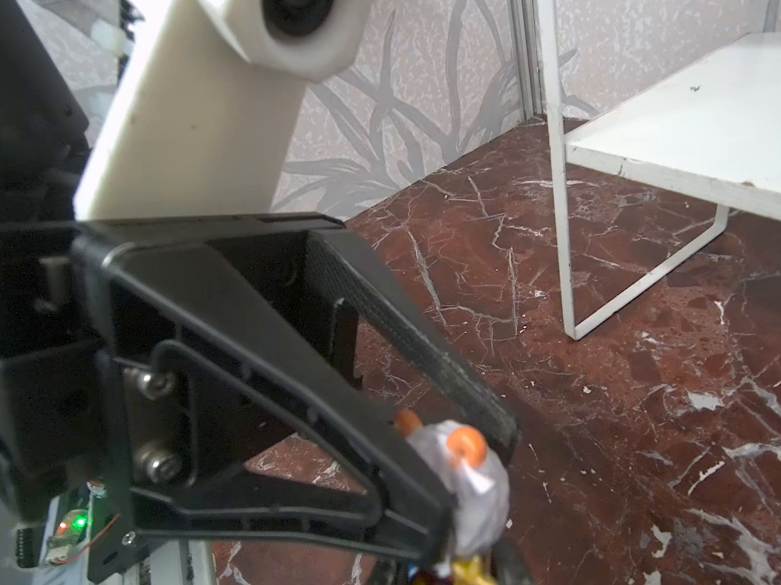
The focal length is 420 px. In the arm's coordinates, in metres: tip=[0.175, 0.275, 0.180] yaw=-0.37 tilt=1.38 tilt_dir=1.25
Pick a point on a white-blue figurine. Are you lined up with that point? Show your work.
White-blue figurine: at (466, 483)
Where the gripper would land if it went straight down: (439, 556)
Offset right in the image: about 0.011 m
Offset up in the image: about 0.002 m
Image right, in the arm's axes = (cos(yaw), sin(yaw)) = (cos(-0.37), sin(-0.37)) = (0.932, -0.362)
Image up, in the arm's axes = (-sin(yaw), cos(yaw)) = (0.362, 0.932)
Move = offset right * image right + offset up * image up = 0.011 * (0.932, -0.362) + 0.002 * (0.362, 0.932) = (0.011, -0.002) m
New position = tip + move = (0.175, 0.275) + (0.011, -0.002) = (0.186, 0.273) m
Length of the move = sqrt(0.011^2 + (-0.002)^2) = 0.011 m
Lined up (within 0.02 m)? 0.011 < 0.02, so yes
